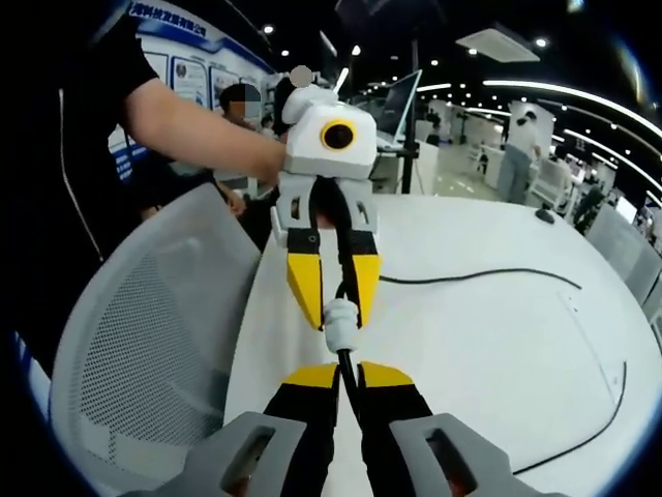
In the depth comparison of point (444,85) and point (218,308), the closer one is point (218,308).
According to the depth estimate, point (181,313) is 204 mm from the camera.
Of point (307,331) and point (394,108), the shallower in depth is point (307,331).
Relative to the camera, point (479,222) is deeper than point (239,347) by 264 mm.
